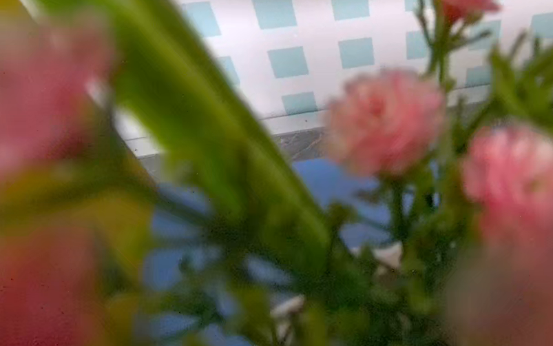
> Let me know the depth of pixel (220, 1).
37.2 centimetres from the camera.
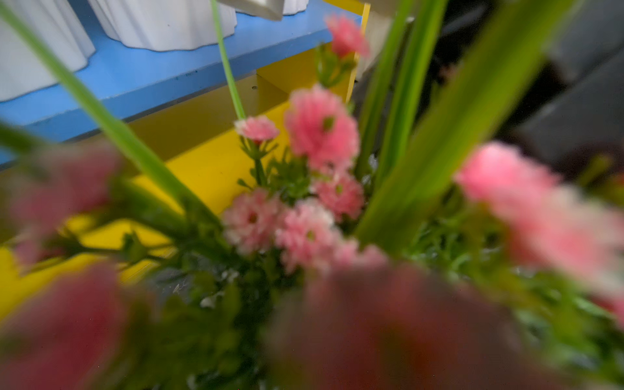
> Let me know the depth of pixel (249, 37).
16.2 centimetres from the camera.
